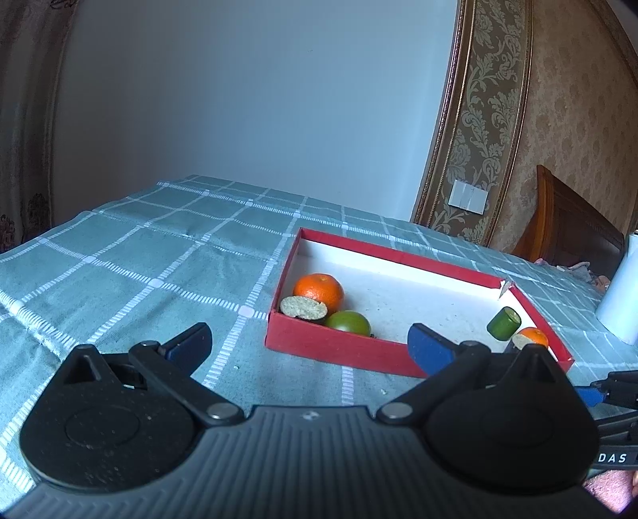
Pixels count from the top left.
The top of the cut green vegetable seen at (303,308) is 4 centimetres above the bed.
